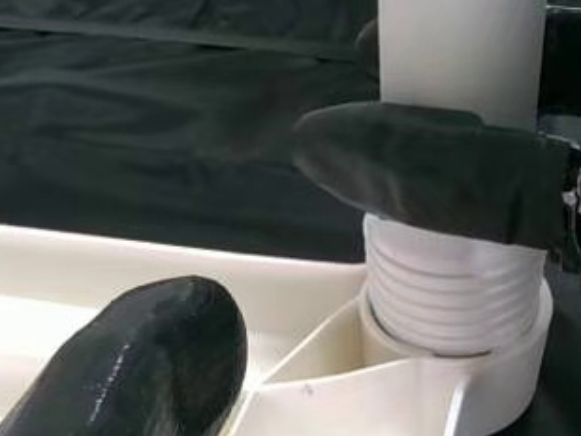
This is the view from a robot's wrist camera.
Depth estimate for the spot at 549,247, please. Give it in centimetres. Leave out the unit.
14.5
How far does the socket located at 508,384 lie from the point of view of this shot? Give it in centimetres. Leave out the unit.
21.3
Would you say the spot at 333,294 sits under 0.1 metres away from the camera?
No
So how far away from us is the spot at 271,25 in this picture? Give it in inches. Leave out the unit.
21.3
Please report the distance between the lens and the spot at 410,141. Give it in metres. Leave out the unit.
0.154
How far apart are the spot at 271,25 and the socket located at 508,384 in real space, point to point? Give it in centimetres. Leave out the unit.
38.2
